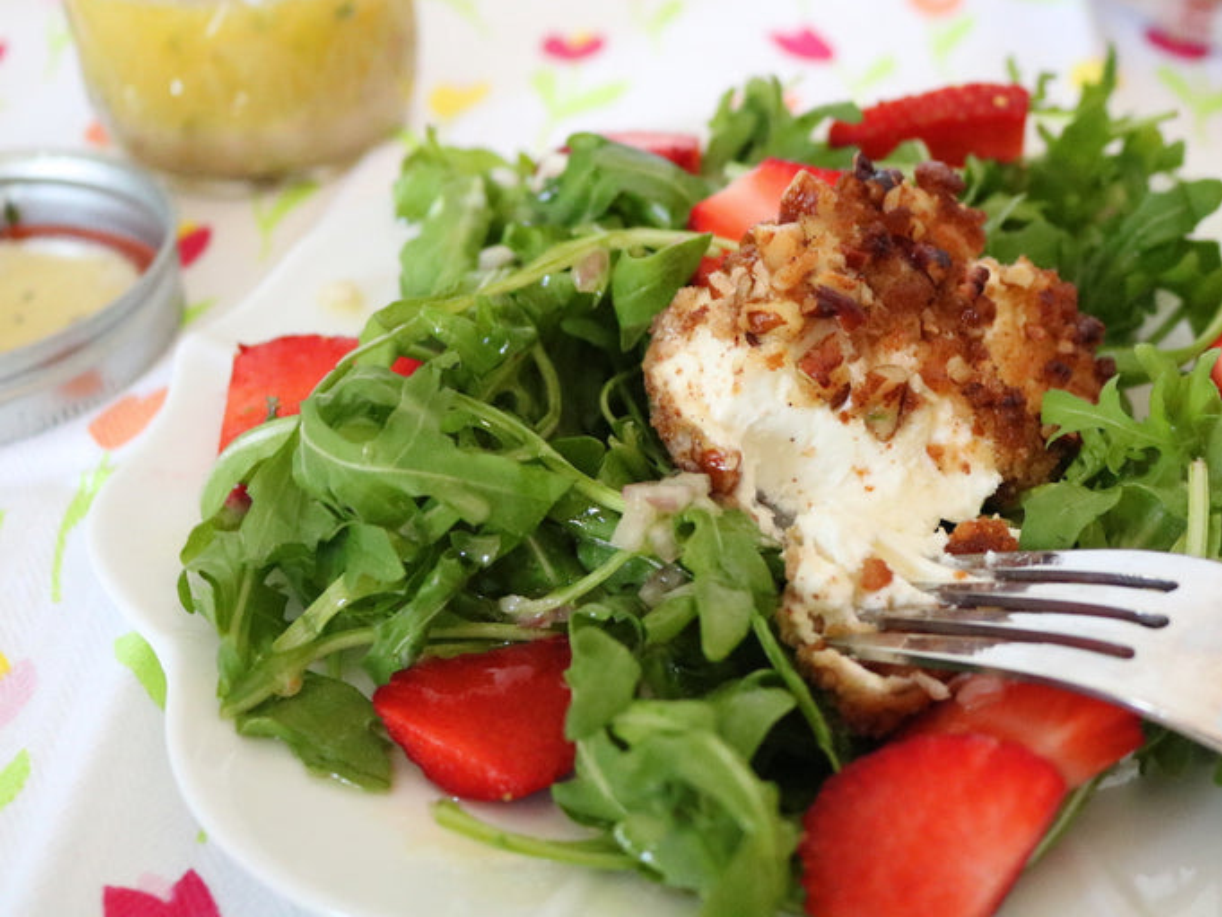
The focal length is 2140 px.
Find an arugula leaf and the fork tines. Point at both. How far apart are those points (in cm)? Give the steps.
Arugula leaf: pixel (1158, 476), depth ≈ 30.0 cm
Fork tines: pixel (1020, 612), depth ≈ 27.9 cm
Difference in the image plane ≈ 2.7 cm
Depth difference = 30.0 − 27.9 = 2.1 cm
Straight-line distance = √(difference in the image plane² + depth difference²) = √(2.7² + 2.1²) = 3.4 cm
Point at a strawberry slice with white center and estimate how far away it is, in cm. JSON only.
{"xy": [1038, 722], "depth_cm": 26.6}
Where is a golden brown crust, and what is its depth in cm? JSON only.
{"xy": [889, 354], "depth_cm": 31.0}
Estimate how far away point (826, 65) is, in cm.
47.8
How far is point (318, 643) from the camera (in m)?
0.28
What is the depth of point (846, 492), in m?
0.30
